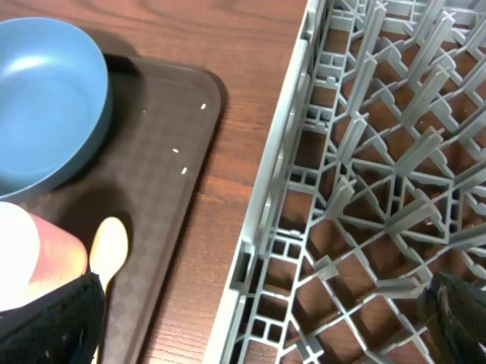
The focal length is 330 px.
If you covered the half of the photo that does show the part of the dishwasher rack located at (420,180), which half would stay visible, left or right? -> Left.
Which side edge, left or right, could the dishwasher rack located at (420,180) reach only after the longer sideways trip? -> Left.
